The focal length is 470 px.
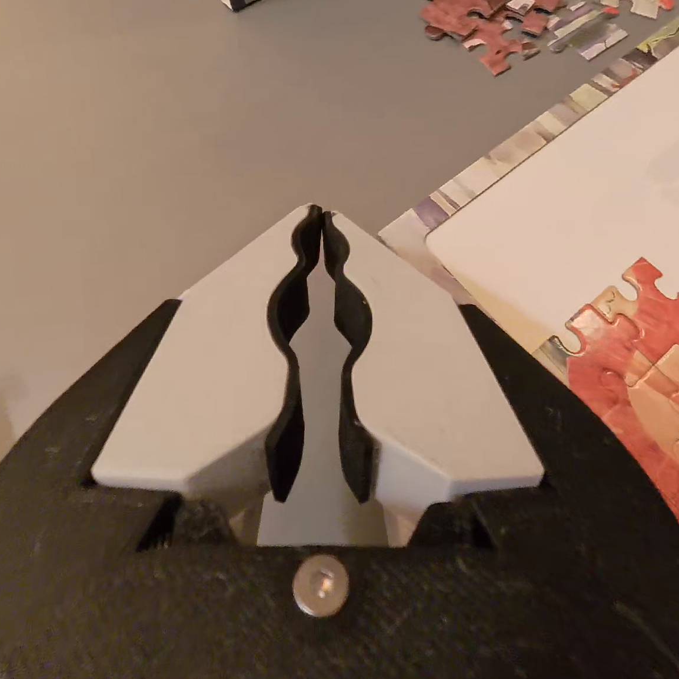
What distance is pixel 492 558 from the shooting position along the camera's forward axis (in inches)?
2.27

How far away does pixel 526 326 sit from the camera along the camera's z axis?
188mm

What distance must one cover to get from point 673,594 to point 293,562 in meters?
0.043

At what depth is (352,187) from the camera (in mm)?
202

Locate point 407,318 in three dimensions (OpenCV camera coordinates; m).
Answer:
(0.013, -0.005, 0.093)

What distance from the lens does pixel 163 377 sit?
0.265 feet

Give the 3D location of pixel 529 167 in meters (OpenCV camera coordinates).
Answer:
(0.087, -0.080, 0.206)

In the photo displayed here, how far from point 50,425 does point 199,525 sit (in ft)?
0.099

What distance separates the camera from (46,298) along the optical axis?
185mm

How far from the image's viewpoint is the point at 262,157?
204 mm

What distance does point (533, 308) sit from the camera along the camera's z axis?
0.624 ft

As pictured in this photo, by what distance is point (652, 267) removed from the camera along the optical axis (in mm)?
196

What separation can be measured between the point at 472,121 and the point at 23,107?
0.704 ft
